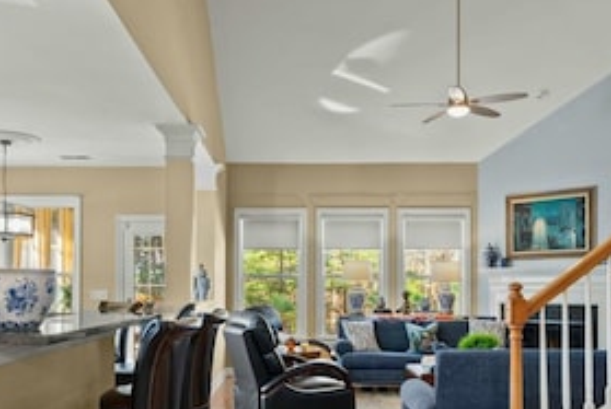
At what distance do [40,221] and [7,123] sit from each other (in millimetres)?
3309

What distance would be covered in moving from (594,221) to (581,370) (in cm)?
475

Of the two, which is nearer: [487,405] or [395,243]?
[487,405]

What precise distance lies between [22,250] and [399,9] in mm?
5411

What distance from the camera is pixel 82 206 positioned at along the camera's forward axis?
9065mm

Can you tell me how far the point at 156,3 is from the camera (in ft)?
16.1

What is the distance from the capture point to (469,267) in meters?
10.3

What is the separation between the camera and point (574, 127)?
8811 millimetres

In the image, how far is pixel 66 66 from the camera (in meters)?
4.61

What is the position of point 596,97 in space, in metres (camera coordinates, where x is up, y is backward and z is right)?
(1.16, -8.51, 3.25)

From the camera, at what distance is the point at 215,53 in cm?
806

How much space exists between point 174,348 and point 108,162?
673cm

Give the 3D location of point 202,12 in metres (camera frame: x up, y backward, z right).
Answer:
(1.77, -7.22, -0.97)

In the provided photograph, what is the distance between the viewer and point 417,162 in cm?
1050

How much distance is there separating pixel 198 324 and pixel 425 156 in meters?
7.99

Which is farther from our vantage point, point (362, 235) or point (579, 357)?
point (362, 235)

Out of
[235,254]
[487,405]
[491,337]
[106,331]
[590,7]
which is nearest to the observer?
[106,331]

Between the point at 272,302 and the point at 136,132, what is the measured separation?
4308 mm

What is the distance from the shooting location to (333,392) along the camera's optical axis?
555 centimetres

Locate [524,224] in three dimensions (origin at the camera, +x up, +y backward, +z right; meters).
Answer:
(-0.28, -9.42, 2.77)

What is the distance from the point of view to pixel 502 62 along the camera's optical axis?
8.12m

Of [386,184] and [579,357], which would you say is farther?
[386,184]

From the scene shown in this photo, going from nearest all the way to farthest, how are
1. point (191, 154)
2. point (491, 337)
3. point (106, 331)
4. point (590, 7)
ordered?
point (106, 331), point (491, 337), point (191, 154), point (590, 7)
